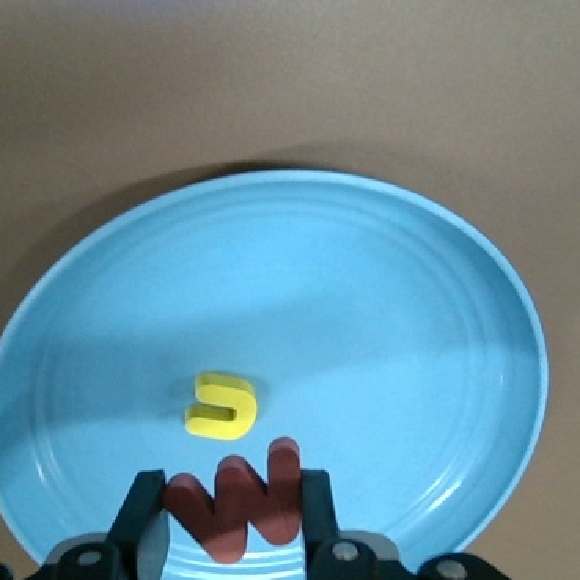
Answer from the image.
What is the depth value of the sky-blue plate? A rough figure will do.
0.22 metres
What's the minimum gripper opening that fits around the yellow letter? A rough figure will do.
0.02 metres
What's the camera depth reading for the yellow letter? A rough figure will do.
0.22 metres
